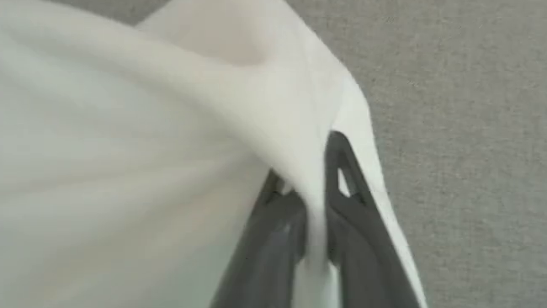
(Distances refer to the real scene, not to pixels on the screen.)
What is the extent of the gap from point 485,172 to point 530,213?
1.10 inches

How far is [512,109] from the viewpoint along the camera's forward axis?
7.70 inches

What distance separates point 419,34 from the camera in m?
0.20

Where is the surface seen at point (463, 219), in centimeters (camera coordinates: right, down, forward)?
(8.3, 2.8, 18.0)

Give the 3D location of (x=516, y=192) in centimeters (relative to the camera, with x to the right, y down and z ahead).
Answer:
(11.2, 1.8, 18.7)

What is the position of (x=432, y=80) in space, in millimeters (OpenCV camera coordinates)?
(76, -35, 191)

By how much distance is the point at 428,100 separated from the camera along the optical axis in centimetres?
18.9

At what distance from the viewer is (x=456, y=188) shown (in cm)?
18.3

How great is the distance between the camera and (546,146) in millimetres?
194

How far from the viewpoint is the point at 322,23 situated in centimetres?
18.7

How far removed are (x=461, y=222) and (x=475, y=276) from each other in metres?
0.02

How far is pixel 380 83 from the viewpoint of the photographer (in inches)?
7.36

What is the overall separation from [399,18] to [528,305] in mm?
140

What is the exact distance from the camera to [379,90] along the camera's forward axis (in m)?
0.19

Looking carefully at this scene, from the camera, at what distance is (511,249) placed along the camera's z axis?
0.595ft
